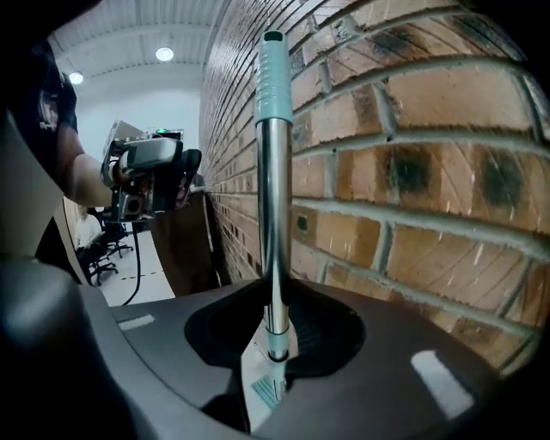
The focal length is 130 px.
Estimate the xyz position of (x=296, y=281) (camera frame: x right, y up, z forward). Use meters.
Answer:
(0.016, -0.049, 0.093)

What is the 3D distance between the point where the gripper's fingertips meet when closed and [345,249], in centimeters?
8.3

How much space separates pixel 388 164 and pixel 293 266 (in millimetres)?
189

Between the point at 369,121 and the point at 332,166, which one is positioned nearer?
the point at 369,121

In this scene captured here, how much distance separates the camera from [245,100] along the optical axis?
0.266m

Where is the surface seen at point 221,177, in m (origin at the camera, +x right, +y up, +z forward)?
(-0.283, 0.207, 0.617)

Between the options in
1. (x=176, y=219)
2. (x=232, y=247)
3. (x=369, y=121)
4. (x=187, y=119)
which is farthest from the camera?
(x=187, y=119)

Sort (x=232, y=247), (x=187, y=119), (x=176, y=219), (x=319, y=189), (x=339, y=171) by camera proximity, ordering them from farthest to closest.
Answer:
(x=187, y=119), (x=176, y=219), (x=232, y=247), (x=319, y=189), (x=339, y=171)

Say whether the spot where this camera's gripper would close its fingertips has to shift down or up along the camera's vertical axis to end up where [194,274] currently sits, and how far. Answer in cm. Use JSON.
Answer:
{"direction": "down", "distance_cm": 37.1}

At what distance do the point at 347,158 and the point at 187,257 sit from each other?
1023mm

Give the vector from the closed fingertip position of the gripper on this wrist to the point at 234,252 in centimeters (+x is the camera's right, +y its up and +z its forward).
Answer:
(-20.4, -11.8, 51.0)

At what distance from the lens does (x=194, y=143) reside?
3.687m

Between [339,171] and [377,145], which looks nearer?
[377,145]

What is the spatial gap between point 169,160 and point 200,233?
85.8cm

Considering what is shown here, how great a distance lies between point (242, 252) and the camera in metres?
0.473

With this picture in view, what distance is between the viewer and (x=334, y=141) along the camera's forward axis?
0.369ft

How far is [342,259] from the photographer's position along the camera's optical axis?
0.128 meters

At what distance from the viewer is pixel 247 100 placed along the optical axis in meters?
0.257

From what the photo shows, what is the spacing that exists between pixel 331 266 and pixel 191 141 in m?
5.352

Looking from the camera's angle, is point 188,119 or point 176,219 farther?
point 188,119

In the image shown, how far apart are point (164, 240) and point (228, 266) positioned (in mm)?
488

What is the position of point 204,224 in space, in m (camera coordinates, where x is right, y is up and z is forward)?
(-0.501, -0.048, 0.838)

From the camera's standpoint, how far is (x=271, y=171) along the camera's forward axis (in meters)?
0.081

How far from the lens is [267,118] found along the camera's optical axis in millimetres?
73

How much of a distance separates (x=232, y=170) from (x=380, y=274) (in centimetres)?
47.1

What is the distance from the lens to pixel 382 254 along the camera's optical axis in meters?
0.091

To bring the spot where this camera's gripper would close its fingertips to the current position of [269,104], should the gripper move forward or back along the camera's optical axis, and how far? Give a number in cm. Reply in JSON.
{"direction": "back", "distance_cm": 3.7}
